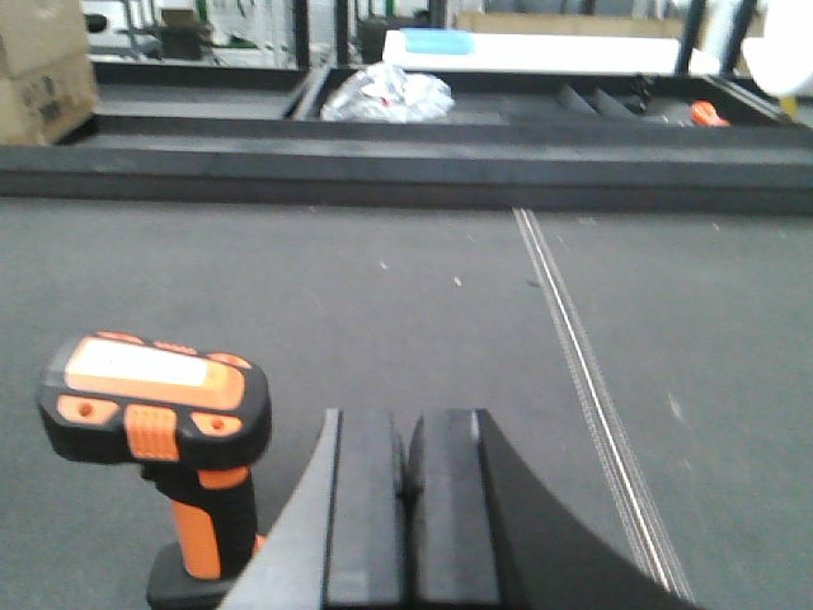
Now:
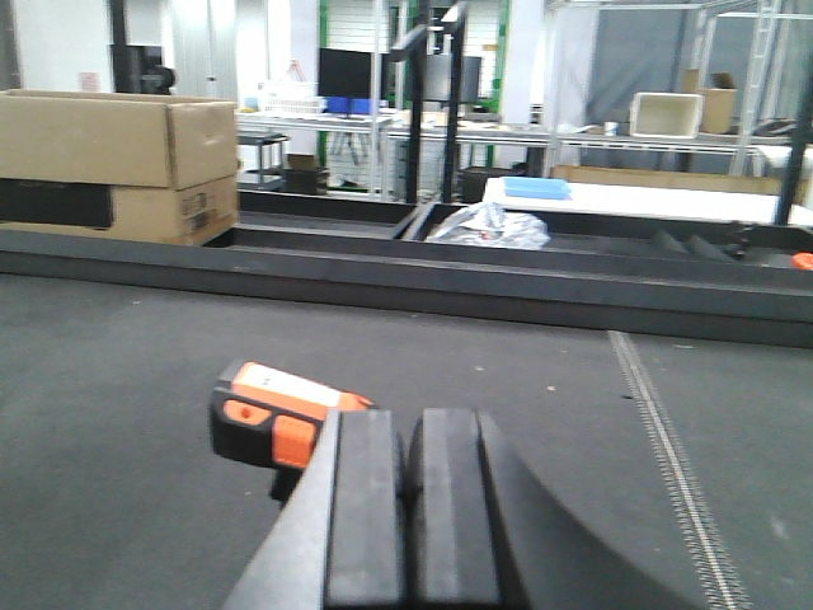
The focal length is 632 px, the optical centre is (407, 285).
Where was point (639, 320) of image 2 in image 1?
[544, 197]
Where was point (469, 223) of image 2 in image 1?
[369, 87]
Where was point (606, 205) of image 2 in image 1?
[511, 59]
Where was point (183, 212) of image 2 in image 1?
[26, 104]
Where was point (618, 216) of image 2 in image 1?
[522, 73]
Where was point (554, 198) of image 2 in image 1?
[457, 54]
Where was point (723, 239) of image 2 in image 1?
[626, 90]
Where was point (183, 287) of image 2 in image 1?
[42, 193]
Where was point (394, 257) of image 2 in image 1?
[287, 139]
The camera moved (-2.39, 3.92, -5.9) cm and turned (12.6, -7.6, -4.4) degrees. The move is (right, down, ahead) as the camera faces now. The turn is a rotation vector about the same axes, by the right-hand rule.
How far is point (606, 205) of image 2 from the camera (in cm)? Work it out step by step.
Same point in image 1: (511, 59)
Lens distortion: small
Without the rotation = (511, 59) rotated by (-12.6, 7.6, 4.4) degrees = (604, 213)
Parallax in y = 213 - 205 = 8 px, too small to triangulate
Depth by eye ≈ 212.4 cm
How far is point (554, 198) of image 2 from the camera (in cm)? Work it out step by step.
Same point in image 1: (457, 54)
Lens distortion: small
Without the rotation = (457, 54) rotated by (-12.6, 7.6, 4.4) degrees = (550, 206)
Parallax in y = 206 - 198 = 8 px, too small to triangulate
Depth by eye ≈ 215.1 cm
